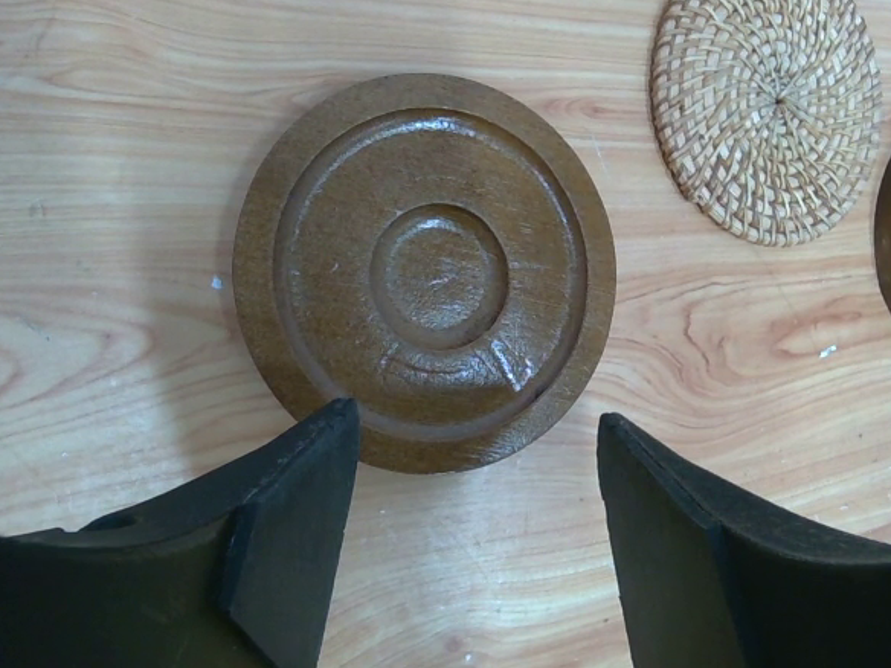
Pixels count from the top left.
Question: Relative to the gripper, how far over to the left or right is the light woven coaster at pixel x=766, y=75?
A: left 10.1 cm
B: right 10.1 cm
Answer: B

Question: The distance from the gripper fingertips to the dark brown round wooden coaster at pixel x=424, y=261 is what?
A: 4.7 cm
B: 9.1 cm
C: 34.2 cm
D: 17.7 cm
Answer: A

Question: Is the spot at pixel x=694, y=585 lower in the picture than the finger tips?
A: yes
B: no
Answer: A

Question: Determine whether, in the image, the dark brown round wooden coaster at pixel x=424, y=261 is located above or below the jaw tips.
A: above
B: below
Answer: A

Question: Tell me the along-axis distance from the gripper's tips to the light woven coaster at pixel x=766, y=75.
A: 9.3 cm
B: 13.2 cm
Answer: B

